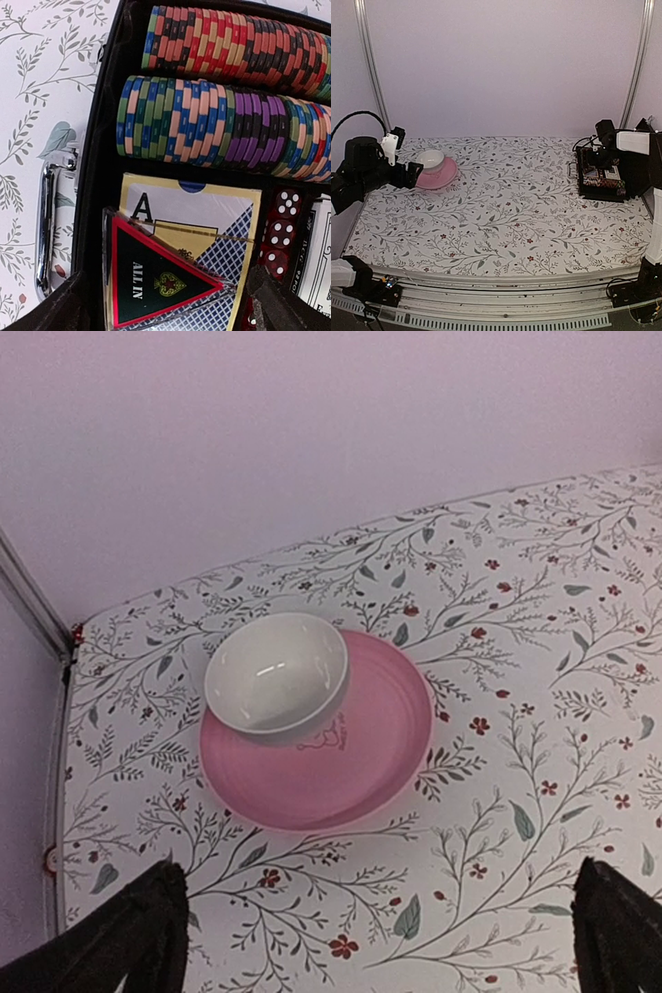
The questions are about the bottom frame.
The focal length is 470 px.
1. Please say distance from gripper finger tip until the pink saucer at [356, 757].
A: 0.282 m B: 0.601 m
A: 0.282 m
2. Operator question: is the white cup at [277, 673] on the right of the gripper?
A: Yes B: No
B: No
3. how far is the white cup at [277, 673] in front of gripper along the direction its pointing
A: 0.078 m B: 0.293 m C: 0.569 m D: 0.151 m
B: 0.293 m
